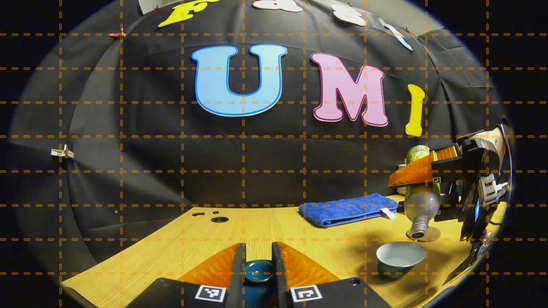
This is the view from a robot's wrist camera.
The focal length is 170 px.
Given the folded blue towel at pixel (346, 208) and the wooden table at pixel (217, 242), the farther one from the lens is the folded blue towel.
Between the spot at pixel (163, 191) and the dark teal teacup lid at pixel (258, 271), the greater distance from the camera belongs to the spot at pixel (163, 191).
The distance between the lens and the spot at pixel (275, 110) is 21.6 in.
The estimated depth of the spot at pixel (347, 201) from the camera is 22.6 in.
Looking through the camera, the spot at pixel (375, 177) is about 25.9 in away.
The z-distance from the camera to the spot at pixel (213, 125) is 20.4 in.
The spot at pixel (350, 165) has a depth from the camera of 24.8 in.
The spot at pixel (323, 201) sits 24.9 in from the camera.
